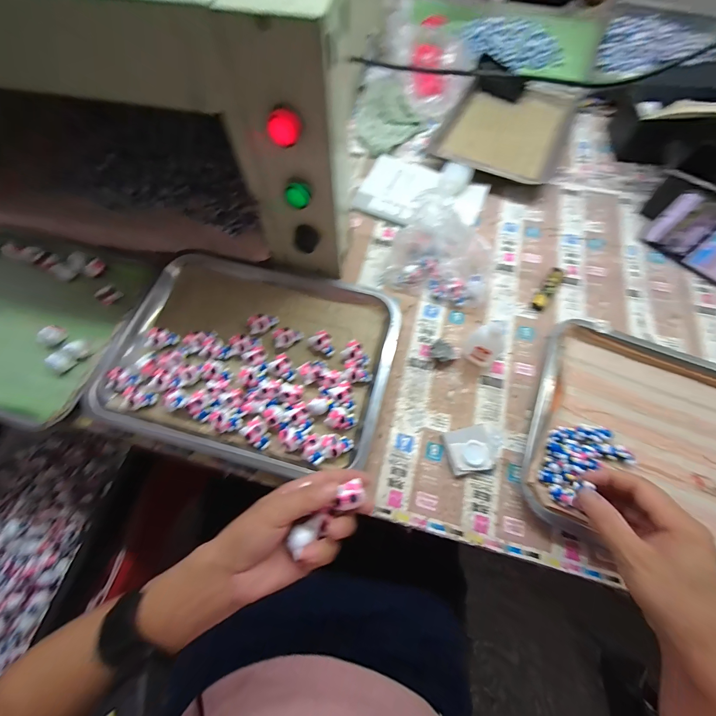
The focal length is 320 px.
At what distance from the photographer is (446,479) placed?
14.17 inches

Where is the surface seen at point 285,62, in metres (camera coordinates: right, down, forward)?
(-0.055, -0.223, 0.241)

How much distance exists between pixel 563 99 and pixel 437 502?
766 mm

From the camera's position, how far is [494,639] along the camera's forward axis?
2.653 ft

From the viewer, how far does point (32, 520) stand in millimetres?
514

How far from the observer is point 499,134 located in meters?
0.573

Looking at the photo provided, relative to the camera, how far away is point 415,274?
0.446m

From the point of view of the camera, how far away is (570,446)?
358mm

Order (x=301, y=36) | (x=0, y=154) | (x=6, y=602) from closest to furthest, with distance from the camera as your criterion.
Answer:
(x=301, y=36)
(x=6, y=602)
(x=0, y=154)

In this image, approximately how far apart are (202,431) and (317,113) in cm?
34.7

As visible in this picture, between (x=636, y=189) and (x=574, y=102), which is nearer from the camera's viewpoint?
(x=636, y=189)

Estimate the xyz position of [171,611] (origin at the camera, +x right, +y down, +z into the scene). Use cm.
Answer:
(-14.3, 19.5, 23.9)

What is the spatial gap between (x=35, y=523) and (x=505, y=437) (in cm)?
74.5

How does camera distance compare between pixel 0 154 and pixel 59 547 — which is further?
pixel 0 154

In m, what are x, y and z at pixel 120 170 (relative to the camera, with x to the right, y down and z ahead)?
(-0.393, -0.309, 0.524)

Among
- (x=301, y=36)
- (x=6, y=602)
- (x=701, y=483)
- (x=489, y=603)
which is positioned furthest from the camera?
(x=489, y=603)

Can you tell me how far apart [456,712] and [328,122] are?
2.162 feet

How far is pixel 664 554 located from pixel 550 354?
225 millimetres

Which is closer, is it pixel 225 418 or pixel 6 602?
pixel 225 418

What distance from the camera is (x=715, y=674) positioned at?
0.668 feet

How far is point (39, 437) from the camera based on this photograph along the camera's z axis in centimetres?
61.4

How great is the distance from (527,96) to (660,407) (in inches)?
24.09

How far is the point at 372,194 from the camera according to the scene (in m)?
0.533
